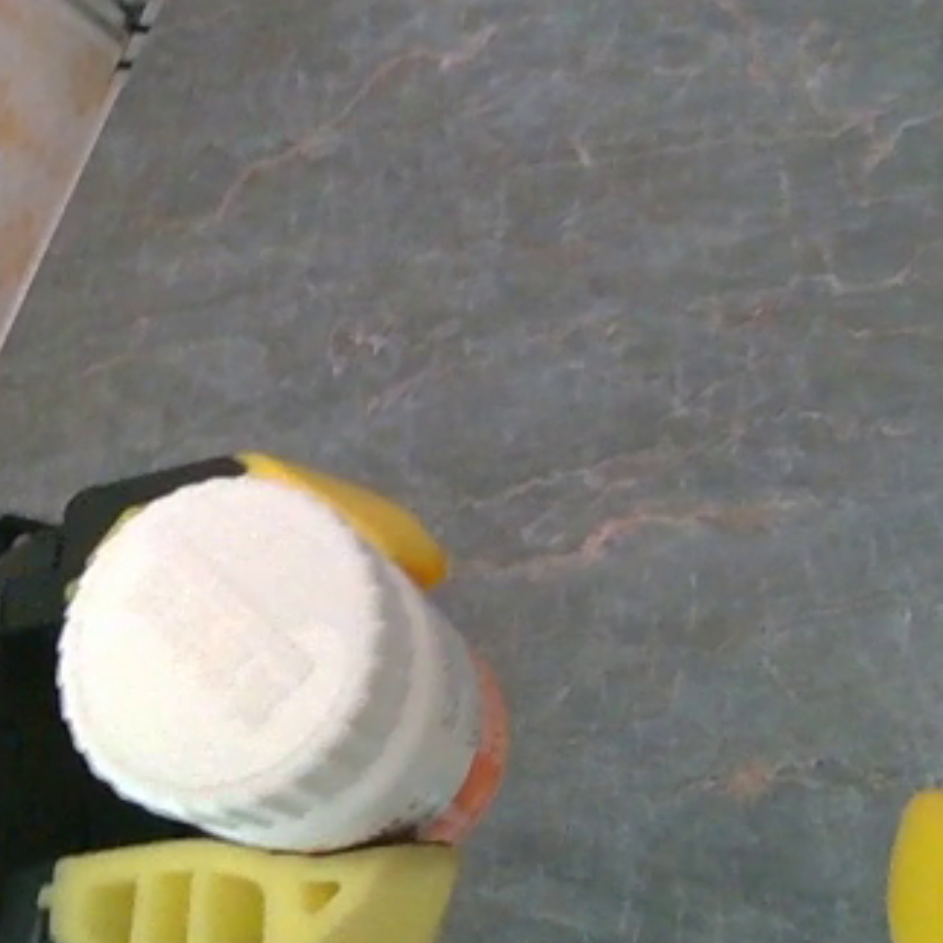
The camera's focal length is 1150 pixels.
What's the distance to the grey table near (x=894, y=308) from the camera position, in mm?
449mm
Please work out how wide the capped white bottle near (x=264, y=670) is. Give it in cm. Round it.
4cm
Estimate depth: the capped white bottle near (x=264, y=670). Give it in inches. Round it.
5in
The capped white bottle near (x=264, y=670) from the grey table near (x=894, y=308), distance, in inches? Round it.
15in
